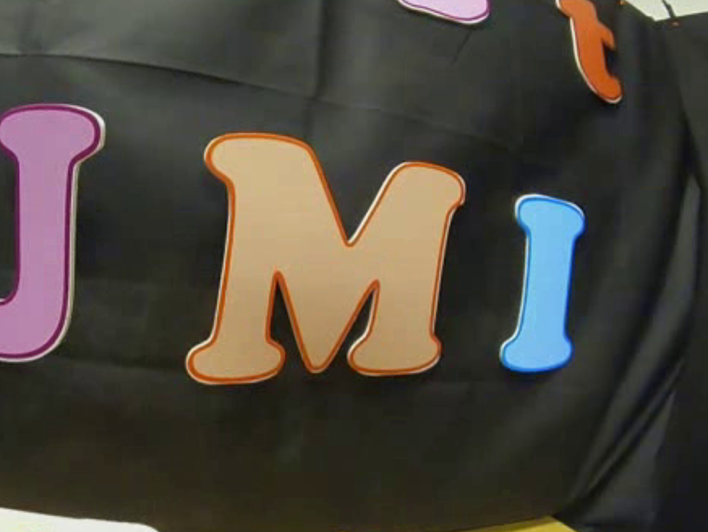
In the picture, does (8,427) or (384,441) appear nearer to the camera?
(8,427)

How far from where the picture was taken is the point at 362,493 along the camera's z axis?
2.106ft

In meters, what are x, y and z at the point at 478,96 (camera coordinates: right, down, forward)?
(0.176, -0.248, 0.642)

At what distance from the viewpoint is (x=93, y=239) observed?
0.47m

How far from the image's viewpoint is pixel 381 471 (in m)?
0.65

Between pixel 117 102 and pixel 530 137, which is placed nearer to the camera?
pixel 117 102

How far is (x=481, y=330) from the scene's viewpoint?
26.41 inches

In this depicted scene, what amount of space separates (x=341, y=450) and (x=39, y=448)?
0.37m

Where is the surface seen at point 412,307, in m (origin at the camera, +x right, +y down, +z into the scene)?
(0.070, 0.053, 0.613)

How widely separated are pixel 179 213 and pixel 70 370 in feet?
0.74

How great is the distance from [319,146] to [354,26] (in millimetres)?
191

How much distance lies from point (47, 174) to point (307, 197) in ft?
0.87

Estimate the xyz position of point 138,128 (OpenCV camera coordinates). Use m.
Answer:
(-0.205, -0.161, 0.471)

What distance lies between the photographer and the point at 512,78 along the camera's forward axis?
0.67m

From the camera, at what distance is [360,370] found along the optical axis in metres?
0.60

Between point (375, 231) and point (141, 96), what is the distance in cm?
29.6

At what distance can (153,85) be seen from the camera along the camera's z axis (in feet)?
1.56

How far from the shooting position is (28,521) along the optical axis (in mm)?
358

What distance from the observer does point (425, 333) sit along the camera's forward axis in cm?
62.3

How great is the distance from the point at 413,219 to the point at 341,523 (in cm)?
46.5

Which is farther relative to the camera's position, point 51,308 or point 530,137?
point 530,137
